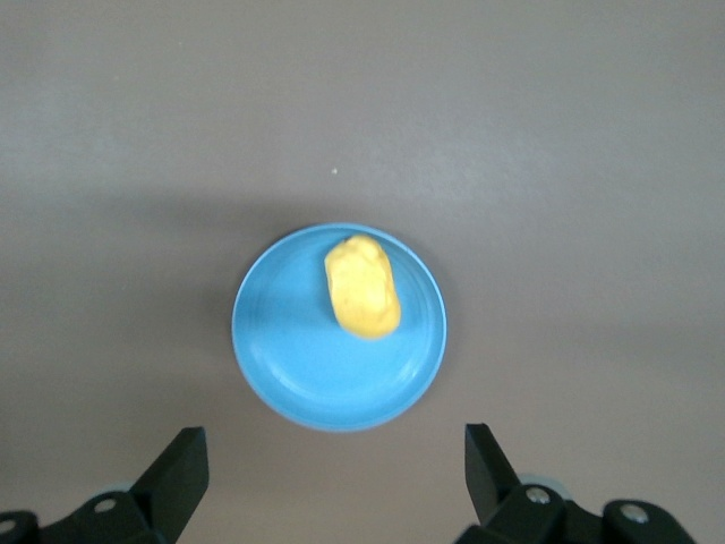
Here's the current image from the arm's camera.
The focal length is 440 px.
If a gripper is opened to exactly fit the yellow potato and then used on the plate at pixel (329, 379), would the opening be too wide or too narrow? -> too narrow
If the plate at pixel (329, 379) were used as a stand-in for the size of the yellow potato, would that overestimate or underestimate the size of the yellow potato? -> overestimate
